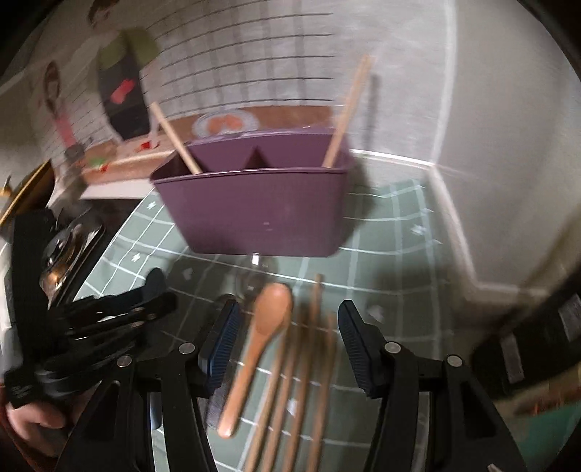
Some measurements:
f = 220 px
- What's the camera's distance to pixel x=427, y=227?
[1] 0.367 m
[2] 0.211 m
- 2
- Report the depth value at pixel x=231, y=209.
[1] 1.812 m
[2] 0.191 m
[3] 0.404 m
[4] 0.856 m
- 2
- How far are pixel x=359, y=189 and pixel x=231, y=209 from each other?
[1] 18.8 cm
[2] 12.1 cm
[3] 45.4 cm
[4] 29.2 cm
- 1
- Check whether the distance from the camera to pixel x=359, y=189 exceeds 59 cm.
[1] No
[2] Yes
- 1
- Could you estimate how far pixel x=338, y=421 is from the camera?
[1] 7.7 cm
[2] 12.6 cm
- 2
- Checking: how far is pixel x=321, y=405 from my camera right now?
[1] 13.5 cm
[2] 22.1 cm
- 1
